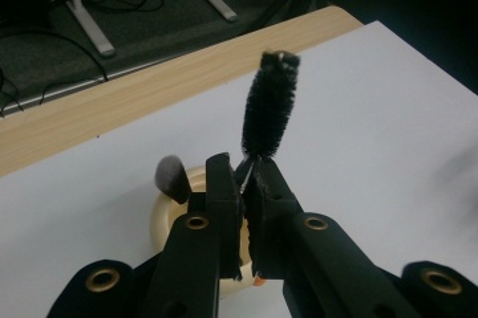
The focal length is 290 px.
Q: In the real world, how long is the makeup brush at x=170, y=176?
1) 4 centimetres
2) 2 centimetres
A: 1)
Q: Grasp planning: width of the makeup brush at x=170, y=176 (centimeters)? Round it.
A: 2 centimetres
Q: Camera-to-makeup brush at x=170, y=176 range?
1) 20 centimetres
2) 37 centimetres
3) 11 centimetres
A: 1)
